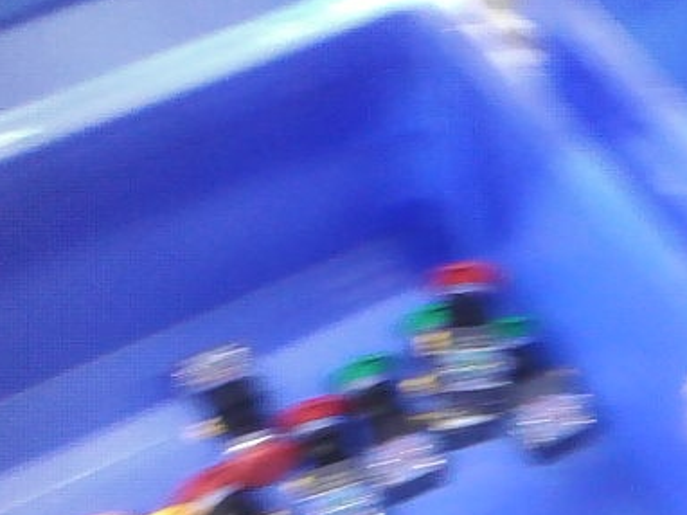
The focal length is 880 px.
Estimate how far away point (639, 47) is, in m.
0.532
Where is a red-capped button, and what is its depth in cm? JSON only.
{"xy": [454, 274], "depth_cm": 46.8}
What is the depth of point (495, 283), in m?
0.475
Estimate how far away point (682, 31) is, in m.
0.542
